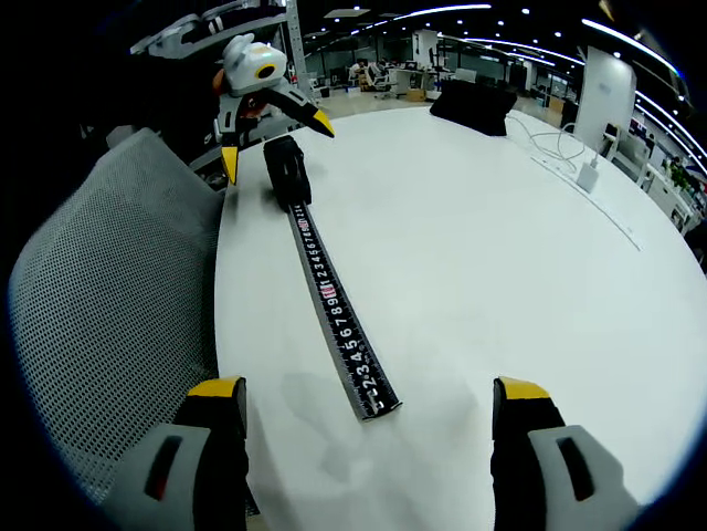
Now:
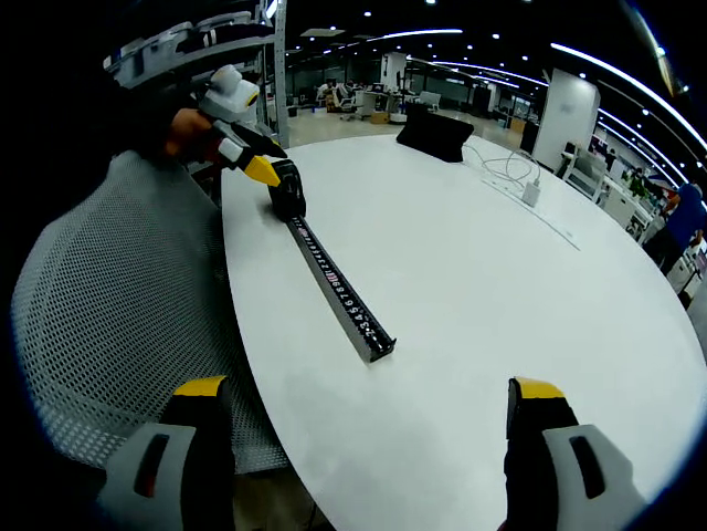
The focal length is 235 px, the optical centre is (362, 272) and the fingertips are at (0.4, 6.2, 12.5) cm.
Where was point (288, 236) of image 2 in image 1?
[287, 227]
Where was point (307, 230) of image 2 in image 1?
[309, 222]
